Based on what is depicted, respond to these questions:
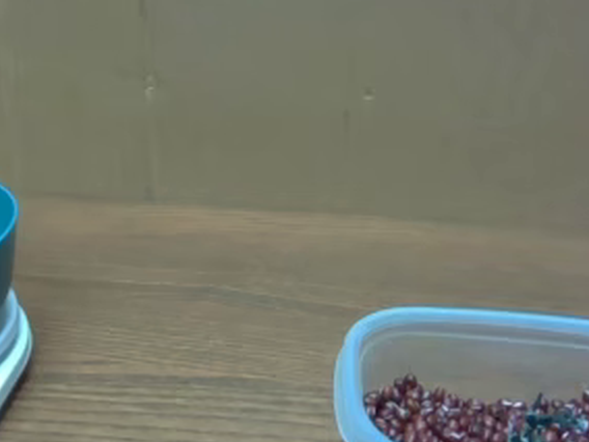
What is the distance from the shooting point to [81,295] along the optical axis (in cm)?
48.1

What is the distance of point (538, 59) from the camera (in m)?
0.56

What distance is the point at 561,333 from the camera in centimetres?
35.0

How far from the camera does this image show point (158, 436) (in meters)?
0.36

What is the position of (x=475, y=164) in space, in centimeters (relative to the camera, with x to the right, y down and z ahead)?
(14.9, -4.7, 60.4)

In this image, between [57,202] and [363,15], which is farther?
[57,202]

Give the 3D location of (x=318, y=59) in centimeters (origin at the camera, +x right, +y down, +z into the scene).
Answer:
(1.8, -13.5, 57.3)

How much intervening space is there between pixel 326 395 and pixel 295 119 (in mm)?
273

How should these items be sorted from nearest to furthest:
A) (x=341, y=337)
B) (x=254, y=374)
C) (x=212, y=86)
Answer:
1. (x=254, y=374)
2. (x=341, y=337)
3. (x=212, y=86)

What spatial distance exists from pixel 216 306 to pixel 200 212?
16.3 cm

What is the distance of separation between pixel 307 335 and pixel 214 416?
100 mm

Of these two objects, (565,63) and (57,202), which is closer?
(565,63)

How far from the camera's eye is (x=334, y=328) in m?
0.47

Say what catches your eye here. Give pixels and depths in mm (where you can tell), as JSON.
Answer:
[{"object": "clear plastic tub", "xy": [446, 420]}, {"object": "brown cardboard wall", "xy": [343, 17], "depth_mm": 559}]

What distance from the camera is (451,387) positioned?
0.36 m

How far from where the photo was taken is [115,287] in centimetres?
49.3

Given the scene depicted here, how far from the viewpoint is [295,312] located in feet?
1.58

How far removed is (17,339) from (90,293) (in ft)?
0.33
